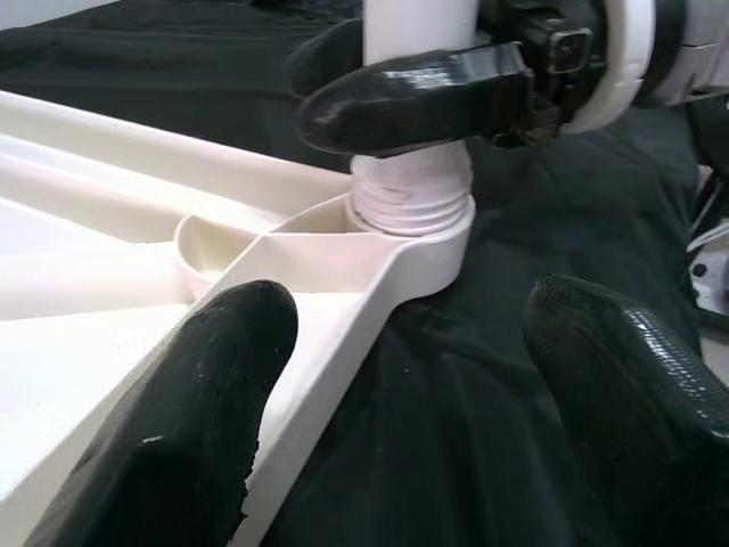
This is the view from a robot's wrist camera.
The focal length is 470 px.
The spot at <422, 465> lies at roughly 171 mm from the camera.
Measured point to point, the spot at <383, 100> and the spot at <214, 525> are 105 mm apart.
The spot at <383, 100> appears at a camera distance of 124 mm.
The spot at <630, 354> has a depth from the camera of 67 mm.
